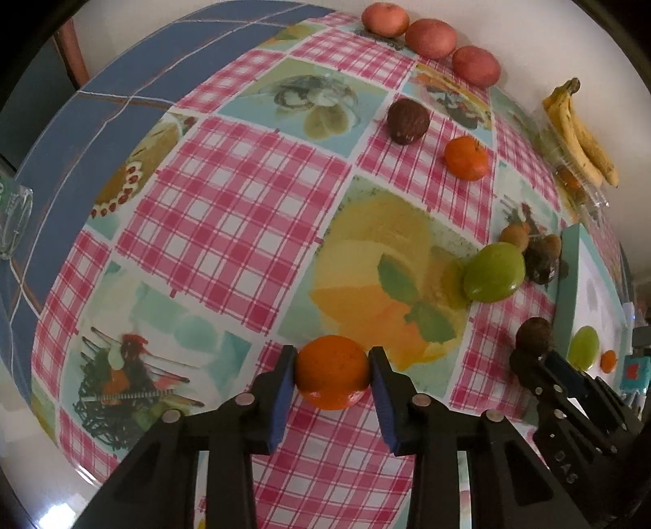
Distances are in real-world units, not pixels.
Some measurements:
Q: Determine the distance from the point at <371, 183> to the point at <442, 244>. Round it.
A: My estimate is 6 cm.
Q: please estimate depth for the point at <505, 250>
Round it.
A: It's about 13 cm away.
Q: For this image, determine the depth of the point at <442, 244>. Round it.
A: Somewhere near 16 cm.
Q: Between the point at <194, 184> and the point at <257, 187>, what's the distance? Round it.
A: Around 4 cm.
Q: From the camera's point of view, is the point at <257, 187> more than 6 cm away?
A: yes
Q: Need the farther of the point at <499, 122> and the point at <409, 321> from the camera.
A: It's the point at <499, 122>.
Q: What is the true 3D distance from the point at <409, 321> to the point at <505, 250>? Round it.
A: roughly 8 cm
